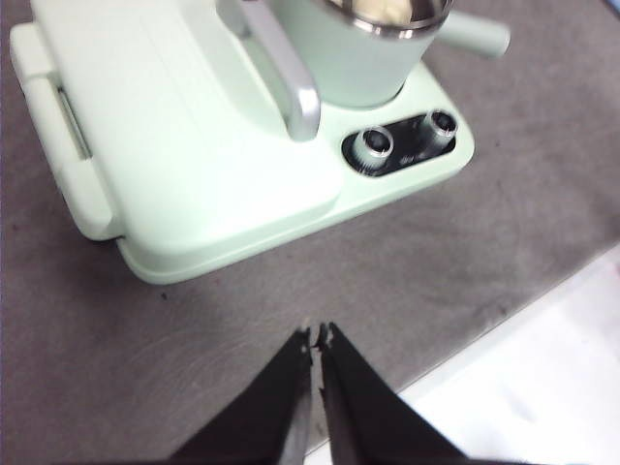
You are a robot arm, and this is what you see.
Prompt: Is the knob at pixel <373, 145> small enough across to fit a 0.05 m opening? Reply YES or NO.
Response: YES

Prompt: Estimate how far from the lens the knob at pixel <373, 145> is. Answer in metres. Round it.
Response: 0.39 m

